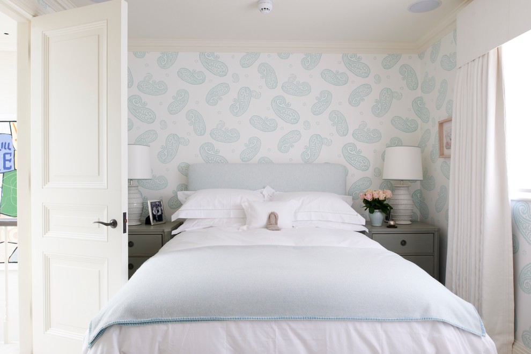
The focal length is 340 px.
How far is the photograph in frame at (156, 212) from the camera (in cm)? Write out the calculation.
Edges: (154, 200), (158, 224)
Real size ≈ 23.5 cm
Size in pixels = √((158 - 154)² + (224 - 200)²) = 24 px
Distance from the camera = focal length · real size / size in pixels = 340 · 23.5 / 24 = 332.9 cm
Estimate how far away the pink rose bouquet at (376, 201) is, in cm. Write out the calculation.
Edges: (359, 195), (392, 195)
Real size ≈ 30.4 cm
Size in pixels = 392 - 359 = 33 px
Distance from the camera = focal length · real size / size in pixels = 340 · 30.4 / 33 = 313.2 cm
